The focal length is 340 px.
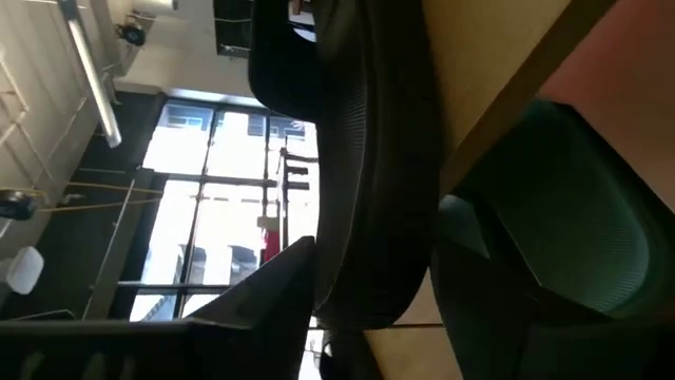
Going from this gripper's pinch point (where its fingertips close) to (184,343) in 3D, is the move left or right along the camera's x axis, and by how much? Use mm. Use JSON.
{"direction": "left", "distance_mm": 27}

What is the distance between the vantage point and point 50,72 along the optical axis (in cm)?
358.1

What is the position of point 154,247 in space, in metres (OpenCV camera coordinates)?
(-2.176, 0.644, 3.920)

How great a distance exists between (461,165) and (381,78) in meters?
0.045

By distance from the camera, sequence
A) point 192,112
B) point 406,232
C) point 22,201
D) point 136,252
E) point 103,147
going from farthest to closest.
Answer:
point 192,112 > point 103,147 > point 136,252 > point 22,201 > point 406,232

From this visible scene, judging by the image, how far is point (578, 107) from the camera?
0.213 m

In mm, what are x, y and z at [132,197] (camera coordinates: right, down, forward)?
(-2552, 76, 4110)

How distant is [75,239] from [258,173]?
2.189 metres

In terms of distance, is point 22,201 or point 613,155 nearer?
point 613,155

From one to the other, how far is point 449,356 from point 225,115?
538.7cm

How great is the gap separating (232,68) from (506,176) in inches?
220.59

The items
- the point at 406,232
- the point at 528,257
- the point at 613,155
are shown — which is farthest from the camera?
the point at 528,257

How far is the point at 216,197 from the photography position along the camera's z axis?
4447 millimetres

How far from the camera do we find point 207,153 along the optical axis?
4.763m

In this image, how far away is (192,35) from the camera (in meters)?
5.340

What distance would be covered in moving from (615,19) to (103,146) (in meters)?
5.321

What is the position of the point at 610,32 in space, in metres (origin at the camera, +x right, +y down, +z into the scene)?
(0.155, -0.093, 0.197)

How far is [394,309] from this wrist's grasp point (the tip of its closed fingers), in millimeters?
21

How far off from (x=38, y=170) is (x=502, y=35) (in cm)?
456.8

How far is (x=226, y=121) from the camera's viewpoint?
16.948ft

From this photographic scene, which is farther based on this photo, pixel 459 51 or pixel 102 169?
pixel 102 169

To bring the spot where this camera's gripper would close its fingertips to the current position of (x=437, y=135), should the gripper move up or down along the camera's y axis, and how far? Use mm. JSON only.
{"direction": "up", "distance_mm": 37}

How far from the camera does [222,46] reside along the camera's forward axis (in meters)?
3.390

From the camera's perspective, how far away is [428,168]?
111 mm

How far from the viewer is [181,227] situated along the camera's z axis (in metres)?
4.135

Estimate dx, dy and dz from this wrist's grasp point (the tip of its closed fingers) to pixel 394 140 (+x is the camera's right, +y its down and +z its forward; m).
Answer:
(0.006, -0.035, 0.001)

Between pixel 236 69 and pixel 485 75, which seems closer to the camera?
pixel 485 75
